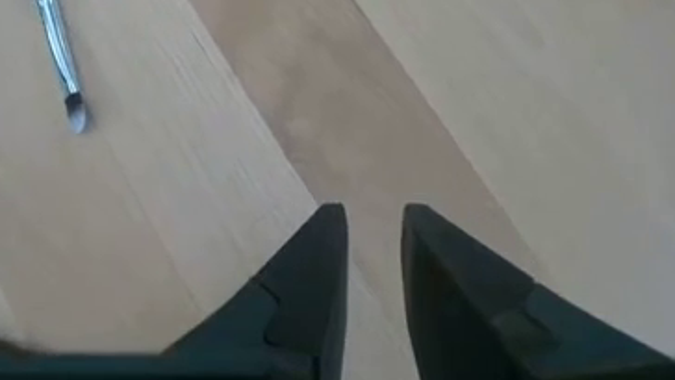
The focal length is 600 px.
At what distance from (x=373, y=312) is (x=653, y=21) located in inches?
5.38

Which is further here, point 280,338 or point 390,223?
point 390,223

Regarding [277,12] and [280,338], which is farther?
[277,12]

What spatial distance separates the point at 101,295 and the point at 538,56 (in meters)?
0.158

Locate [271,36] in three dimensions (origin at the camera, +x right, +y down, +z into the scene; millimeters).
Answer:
(-22, -51, 197)

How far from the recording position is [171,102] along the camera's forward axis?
191 mm

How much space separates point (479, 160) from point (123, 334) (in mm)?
120

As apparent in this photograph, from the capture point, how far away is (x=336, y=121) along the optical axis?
0.192m

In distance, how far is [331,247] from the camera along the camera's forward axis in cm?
8.7

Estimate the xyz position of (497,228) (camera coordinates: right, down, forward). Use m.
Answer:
(0.049, 0.012, 0.187)

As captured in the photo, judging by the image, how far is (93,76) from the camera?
192 millimetres

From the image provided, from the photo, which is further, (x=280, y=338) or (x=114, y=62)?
(x=114, y=62)

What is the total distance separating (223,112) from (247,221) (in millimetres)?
36

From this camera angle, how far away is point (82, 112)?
0.186 metres

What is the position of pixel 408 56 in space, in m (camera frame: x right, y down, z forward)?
(0.024, -0.044, 0.197)

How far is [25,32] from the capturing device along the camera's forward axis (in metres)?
0.193

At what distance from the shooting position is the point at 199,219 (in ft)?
0.605

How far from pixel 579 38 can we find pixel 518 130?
0.132ft

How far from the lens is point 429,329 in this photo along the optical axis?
89 millimetres

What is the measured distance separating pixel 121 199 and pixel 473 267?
5.28 inches

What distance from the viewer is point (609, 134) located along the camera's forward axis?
19.4 centimetres
